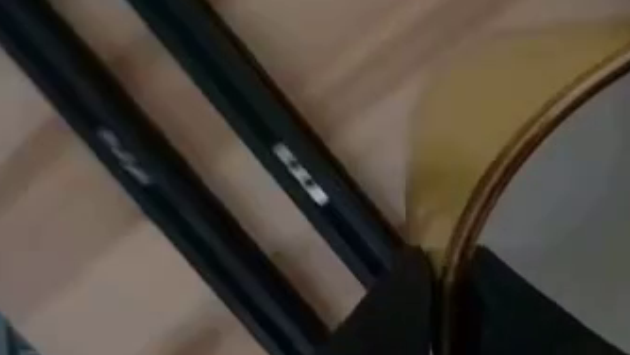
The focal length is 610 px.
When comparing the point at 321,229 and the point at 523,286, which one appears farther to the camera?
the point at 321,229

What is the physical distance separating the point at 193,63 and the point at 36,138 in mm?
84

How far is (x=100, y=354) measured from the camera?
0.303 m

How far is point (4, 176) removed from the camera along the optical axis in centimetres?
28.8

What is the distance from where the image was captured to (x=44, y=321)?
0.307m

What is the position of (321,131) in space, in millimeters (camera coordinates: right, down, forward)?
(4, -19, 251)

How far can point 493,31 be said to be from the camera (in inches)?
8.80

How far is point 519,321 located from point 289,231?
0.618 feet

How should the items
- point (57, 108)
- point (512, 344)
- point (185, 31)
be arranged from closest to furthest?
point (512, 344)
point (185, 31)
point (57, 108)

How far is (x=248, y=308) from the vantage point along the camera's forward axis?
0.865 ft

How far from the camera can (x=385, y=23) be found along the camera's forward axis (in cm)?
23.4

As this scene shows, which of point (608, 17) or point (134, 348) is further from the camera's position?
point (134, 348)

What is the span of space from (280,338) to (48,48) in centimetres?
15.1

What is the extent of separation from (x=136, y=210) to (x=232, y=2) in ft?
0.316

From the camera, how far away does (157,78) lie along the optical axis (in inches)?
10.06

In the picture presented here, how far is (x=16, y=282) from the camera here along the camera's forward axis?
30.5 centimetres

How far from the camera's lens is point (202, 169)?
26.1cm

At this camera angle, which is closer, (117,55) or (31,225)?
(117,55)

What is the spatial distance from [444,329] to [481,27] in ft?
0.532

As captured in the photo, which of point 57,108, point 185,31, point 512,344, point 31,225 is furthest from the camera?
point 31,225

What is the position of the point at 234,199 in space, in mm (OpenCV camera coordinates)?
(-32, 9, 261)

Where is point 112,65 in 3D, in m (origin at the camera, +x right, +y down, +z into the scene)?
(-0.081, -0.046, 0.259)

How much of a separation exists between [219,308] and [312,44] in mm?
120
